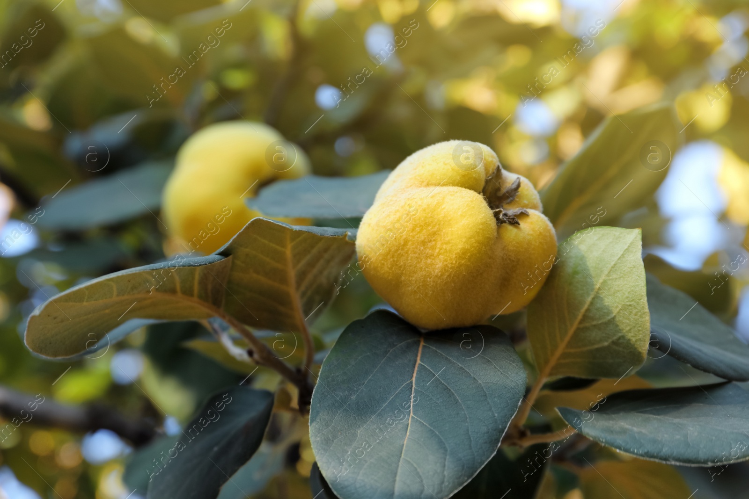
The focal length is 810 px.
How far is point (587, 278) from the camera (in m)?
0.316
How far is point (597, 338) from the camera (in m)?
0.319
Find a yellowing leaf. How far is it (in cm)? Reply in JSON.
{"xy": [592, 307], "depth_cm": 31.6}
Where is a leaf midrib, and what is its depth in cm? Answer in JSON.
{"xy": [580, 315], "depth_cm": 32.0}
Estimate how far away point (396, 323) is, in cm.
32.9
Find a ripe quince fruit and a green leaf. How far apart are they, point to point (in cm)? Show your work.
Ripe quince fruit: at (455, 238), depth ≈ 30.2 cm
Green leaf: at (127, 303), depth ≈ 31.9 cm
Offset across the image ≈ 12.9 cm
Depth offset = 31.9 − 30.2 = 1.7 cm
Straight-line distance = √(offset across the image² + depth offset²) = √(12.9² + 1.7²) = 13.0 cm
